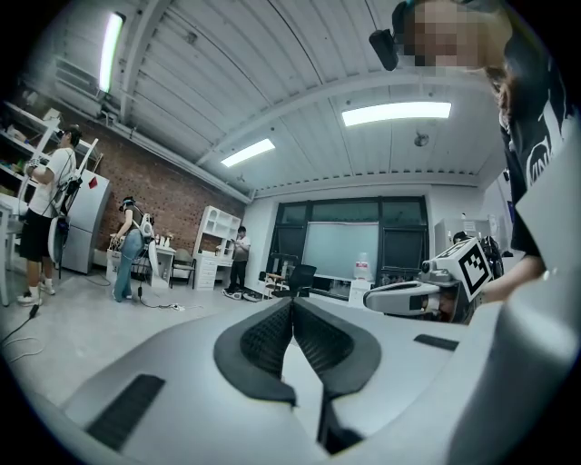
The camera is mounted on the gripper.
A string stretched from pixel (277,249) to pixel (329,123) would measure 3.01 m.
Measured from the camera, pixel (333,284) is 2.74 m away.
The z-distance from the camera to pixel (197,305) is 1.76 m.
